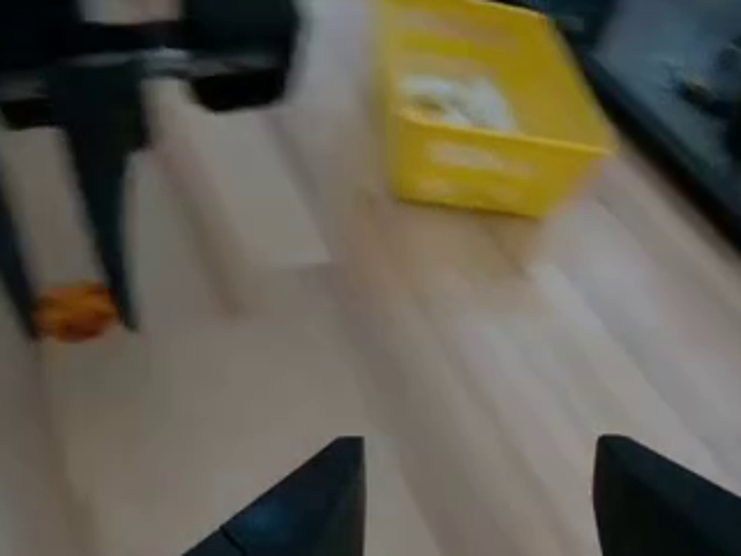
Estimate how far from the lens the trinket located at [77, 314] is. 22.9 cm.
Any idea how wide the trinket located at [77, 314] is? 2.3 cm.
